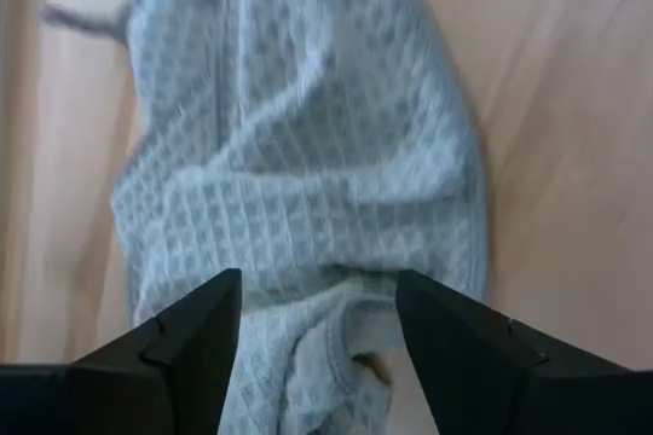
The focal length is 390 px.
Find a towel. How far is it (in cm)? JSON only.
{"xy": [302, 180], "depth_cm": 14.1}
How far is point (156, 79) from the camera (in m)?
0.162
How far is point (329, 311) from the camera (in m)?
0.124
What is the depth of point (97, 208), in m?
0.201
